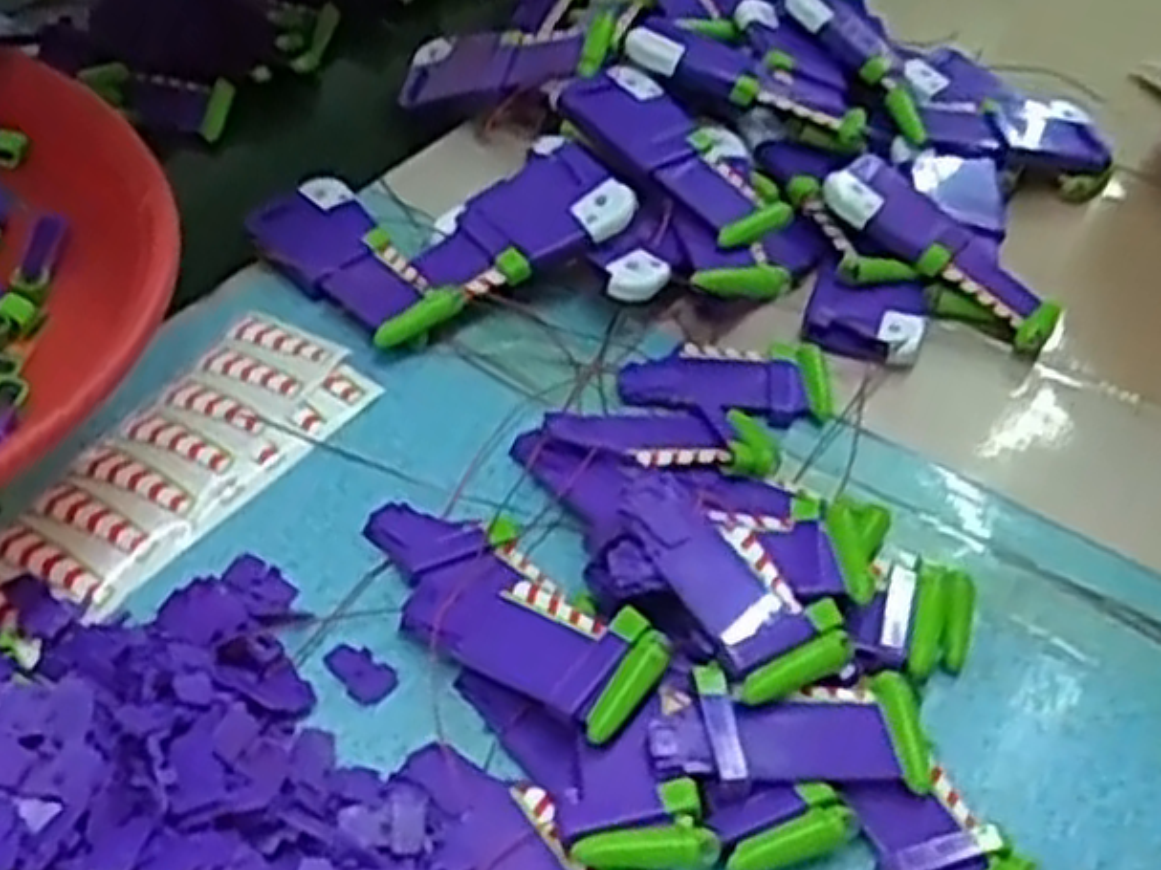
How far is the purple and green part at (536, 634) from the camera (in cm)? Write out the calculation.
Endpoints: (425, 574), (645, 699)
Actual size ≈ 8.6 cm
Size in pixels = sqrt((645 - 425)^2 + (699 - 574)^2) = 253 px
Focal length ≈ 1410 px
Distance = focal length * actual size / size in pixels = 1410 * 8.6 / 253 = 47.9 cm
